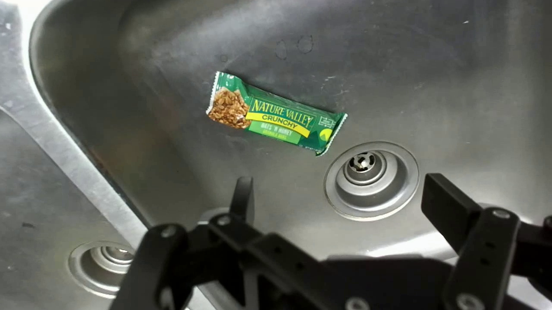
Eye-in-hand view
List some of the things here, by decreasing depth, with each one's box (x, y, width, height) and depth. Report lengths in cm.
metal sink drain: [68, 242, 66, 56]; 46.7 cm
metal sink drain: [325, 142, 95, 79]; 40.7 cm
green granola bar: [206, 71, 141, 85]; 30.9 cm
stainless steel sink: [0, 0, 552, 259]; 25.8 cm

